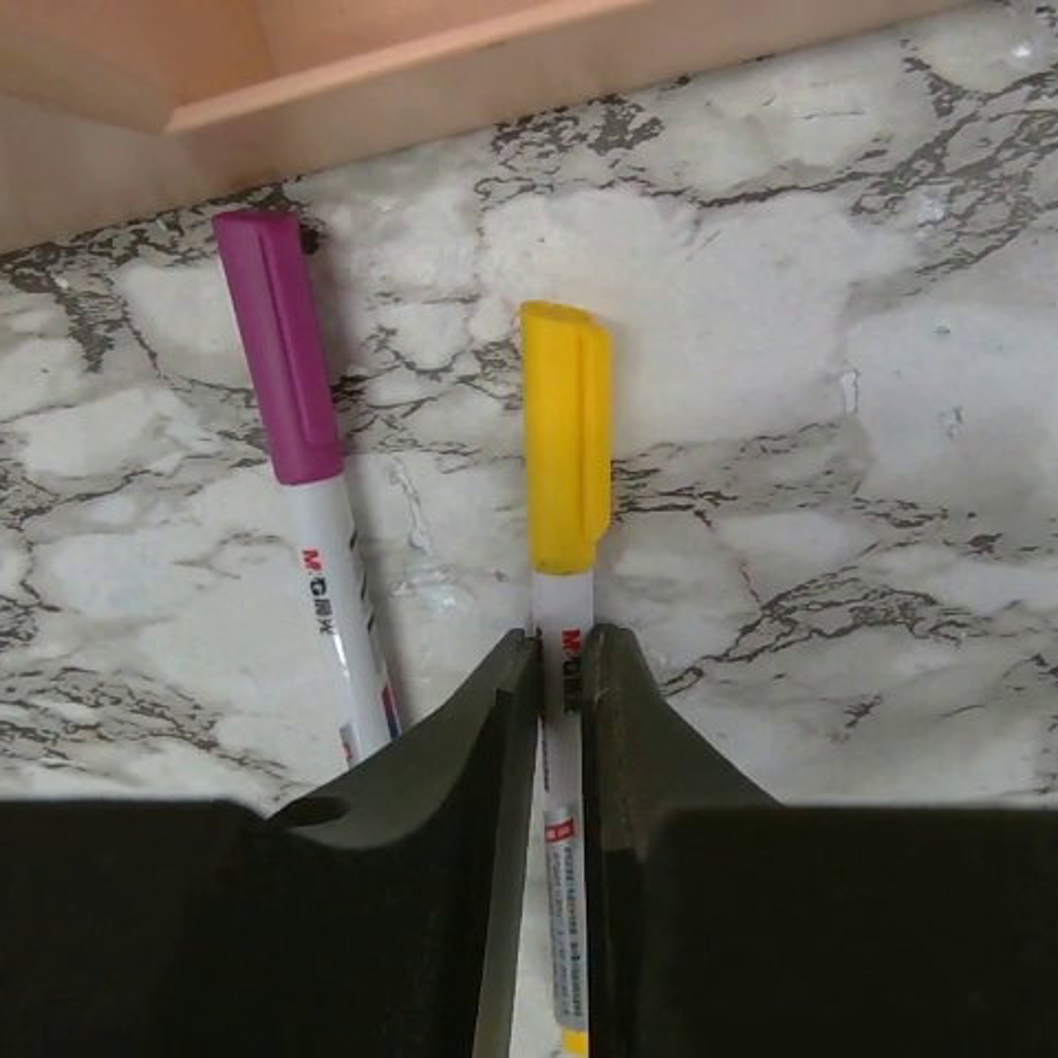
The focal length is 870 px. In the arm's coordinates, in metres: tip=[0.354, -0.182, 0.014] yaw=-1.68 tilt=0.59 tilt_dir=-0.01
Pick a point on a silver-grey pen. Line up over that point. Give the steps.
Silver-grey pen: at (565, 607)
Where the gripper would land: (563, 647)
Offset right in the image ≈ 0.001 m
Offset up in the image ≈ 0.009 m
Image right, in the arm's axes = (cos(yaw), sin(yaw)) = (cos(-1.68), sin(-1.68)) = (-0.109, -0.994)
Image up, in the arm's axes = (-sin(yaw), cos(yaw)) = (0.994, -0.109)
Move = offset right × image right + offset up × image up = 0.001 × (-0.109, -0.994) + 0.009 × (0.994, -0.109) = (0.009, -0.002) m
Goal = tip + move = (0.354, -0.182) + (0.009, -0.002) = (0.363, -0.184) m
Distance to move = √(0.009² + (-0.002)²) = 0.009 m
Lined up to begin with (within 0.02 m)? 0.009 < 0.02, so yes
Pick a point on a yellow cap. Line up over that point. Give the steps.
Yellow cap: at (567, 430)
Where the gripper would land: (563, 647)
Offset right in the image ≈ 0.003 m
Offset up in the image ≈ 0.039 m
Image right, in the arm's axes = (cos(yaw), sin(yaw)) = (cos(-1.68), sin(-1.68)) = (-0.109, -0.994)
Image up, in the arm's axes = (-sin(yaw), cos(yaw)) = (0.994, -0.109)
Move = offset right × image right + offset up × image up = 0.003 × (-0.109, -0.994) + 0.039 × (0.994, -0.109) = (0.038, -0.007) m
Goal = tip + move = (0.354, -0.182) + (0.038, -0.007) = (0.392, -0.189) m
Distance to move = √(0.038² + (-0.007)²) = 0.039 m
Lined up to begin with (within 0.02 m)? 0.039 ≥ 0.02, so no
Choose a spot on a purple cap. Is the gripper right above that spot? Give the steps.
Purple cap: at (281, 342)
Where the gripper would land: (563, 647)
Offset right in the image ≈ -0.040 m
Offset up in the image ≈ 0.052 m
Image right, in the arm's axes = (cos(yaw), sin(yaw)) = (cos(-1.68), sin(-1.68)) = (-0.109, -0.994)
Image up, in the arm's axes = (-sin(yaw), cos(yaw)) = (0.994, -0.109)
Move = offset right × image right + offset up × image up = -0.040 × (-0.109, -0.994) + 0.052 × (0.994, -0.109) = (0.056, 0.034) m
Goal = tip + move = (0.354, -0.182) + (0.056, 0.034) = (0.410, -0.148) m
Distance to move = √(0.056² + 0.034²) = 0.066 m
Lined up (within 0.02 m)? 0.066 ≥ 0.02, so no
